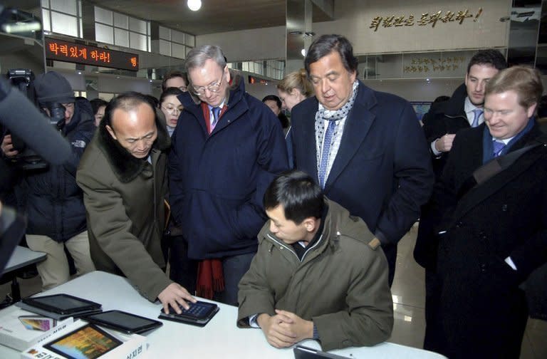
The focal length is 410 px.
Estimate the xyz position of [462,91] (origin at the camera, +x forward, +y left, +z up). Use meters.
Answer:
(2.20, -1.02, 0.47)

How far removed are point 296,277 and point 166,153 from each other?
1.02m

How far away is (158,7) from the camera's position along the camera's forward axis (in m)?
8.27

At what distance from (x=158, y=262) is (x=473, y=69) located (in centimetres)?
180

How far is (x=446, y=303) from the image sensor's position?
165 cm

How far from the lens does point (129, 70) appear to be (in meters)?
6.70

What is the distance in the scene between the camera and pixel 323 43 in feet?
5.34

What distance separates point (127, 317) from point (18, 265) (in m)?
0.90

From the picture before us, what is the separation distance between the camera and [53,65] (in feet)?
20.7

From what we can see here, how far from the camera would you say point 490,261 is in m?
1.54

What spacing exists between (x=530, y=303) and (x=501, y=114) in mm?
703

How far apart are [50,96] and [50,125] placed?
6.80 ft

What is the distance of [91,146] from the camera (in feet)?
5.60

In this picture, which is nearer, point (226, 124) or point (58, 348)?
point (58, 348)

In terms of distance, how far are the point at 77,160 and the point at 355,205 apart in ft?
5.01

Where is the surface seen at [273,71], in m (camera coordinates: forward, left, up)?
(9.55, 0.01, 2.52)

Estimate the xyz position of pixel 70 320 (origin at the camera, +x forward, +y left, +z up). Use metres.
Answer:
(1.26, 0.62, -0.43)

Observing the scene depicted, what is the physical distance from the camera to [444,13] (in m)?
7.32

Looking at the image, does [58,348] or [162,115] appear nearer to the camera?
[58,348]

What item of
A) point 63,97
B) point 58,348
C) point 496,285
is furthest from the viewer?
point 63,97

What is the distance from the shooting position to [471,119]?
2.13m

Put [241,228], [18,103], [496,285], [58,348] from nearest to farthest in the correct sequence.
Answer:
[18,103], [58,348], [496,285], [241,228]

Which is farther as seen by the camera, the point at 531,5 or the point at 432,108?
the point at 531,5
